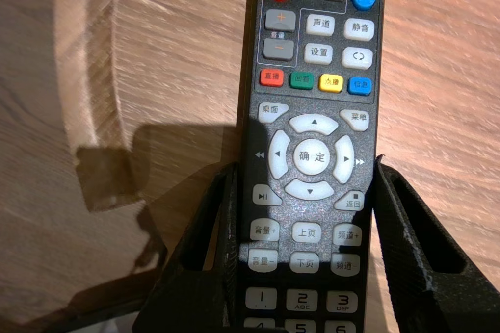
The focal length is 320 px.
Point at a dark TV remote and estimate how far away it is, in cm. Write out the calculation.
Position in the image: (308, 106)
Edge pixels: (241, 171), (371, 178)
Apparent span = √((371 − 241)² + (178 − 171)²) = 130 px
Physical span ≈ 3.8 cm
Distance from the camera = focal length × physical span / apparent span = 320 × 3.8 / 130 = 9.4 cm
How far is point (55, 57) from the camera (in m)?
0.12
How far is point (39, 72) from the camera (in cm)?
11.5
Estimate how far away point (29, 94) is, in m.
0.12
